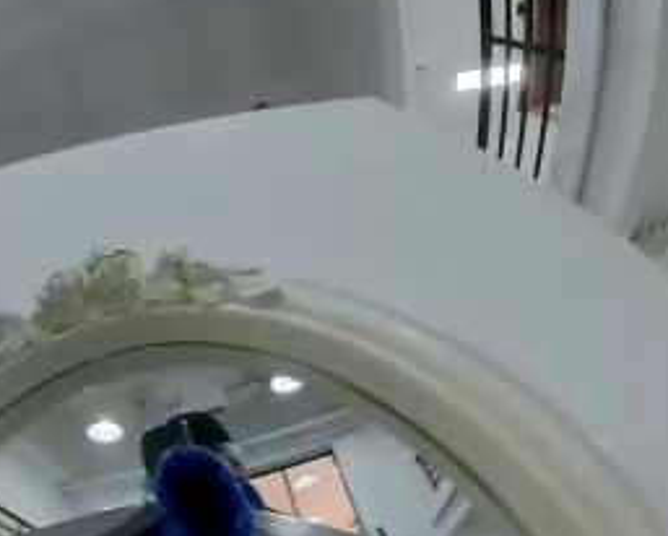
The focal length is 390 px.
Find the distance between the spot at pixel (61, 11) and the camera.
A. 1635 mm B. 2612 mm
B. 2612 mm
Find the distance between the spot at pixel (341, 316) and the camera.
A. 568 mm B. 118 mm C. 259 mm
C. 259 mm
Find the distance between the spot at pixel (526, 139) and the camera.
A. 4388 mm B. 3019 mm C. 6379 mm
B. 3019 mm
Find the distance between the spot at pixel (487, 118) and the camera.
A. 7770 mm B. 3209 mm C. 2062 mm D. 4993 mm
B. 3209 mm
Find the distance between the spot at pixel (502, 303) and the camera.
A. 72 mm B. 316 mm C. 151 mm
B. 316 mm
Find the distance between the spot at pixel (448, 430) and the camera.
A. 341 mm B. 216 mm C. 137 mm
B. 216 mm
